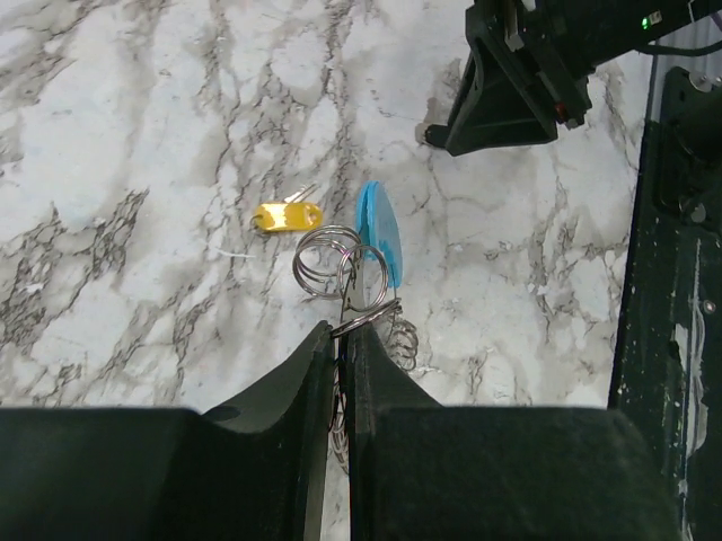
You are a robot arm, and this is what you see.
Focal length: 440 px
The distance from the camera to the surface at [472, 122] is 297 mm.
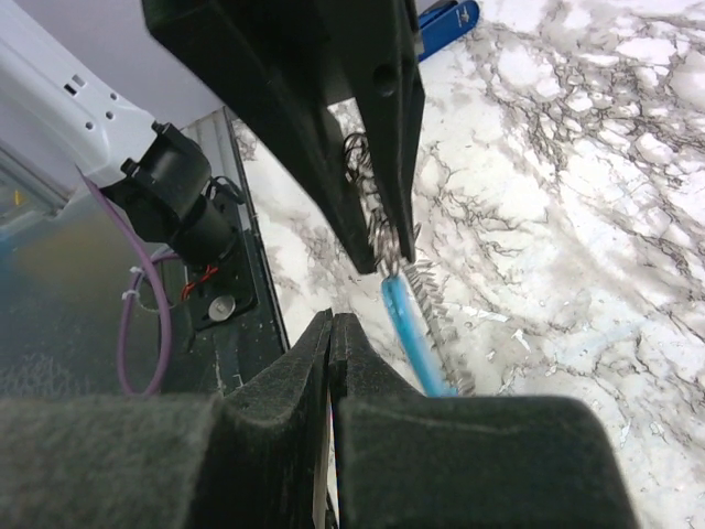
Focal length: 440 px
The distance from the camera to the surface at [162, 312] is 331 mm.
